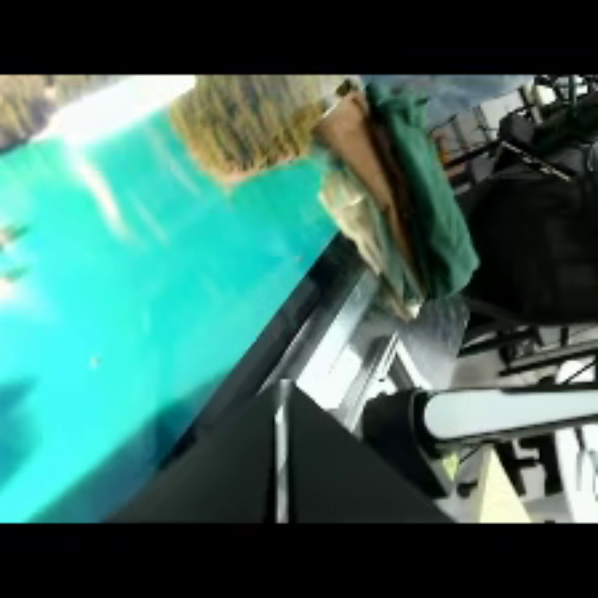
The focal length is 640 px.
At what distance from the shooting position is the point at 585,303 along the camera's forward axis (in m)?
1.561

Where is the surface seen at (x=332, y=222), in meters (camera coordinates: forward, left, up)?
(0.964, -0.081, 0.130)

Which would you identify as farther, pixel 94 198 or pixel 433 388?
pixel 433 388

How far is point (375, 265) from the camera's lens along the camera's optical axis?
0.999 m

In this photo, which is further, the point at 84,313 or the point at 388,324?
the point at 388,324

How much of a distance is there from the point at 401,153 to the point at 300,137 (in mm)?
149

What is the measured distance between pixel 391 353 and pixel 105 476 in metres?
0.514

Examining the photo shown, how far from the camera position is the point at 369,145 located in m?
0.914

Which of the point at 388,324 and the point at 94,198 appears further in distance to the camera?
the point at 388,324

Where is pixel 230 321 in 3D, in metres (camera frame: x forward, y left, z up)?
(0.727, 0.054, -0.014)

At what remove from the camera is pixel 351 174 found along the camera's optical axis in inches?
35.89

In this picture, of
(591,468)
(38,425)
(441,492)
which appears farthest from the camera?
(591,468)

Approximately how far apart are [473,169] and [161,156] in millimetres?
1436

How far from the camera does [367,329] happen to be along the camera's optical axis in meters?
0.950

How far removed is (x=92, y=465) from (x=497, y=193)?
1453mm

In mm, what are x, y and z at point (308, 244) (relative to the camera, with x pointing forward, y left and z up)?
(900, -41, 91)

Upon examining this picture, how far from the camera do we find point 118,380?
582 mm

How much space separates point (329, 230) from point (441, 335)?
1.142 ft

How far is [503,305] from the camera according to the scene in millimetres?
1723

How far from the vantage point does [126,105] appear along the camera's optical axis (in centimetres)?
67.8

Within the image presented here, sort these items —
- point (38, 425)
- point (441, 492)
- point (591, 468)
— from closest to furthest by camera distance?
point (38, 425) → point (441, 492) → point (591, 468)

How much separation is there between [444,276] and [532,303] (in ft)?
2.587

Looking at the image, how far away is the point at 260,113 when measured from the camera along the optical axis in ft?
2.852
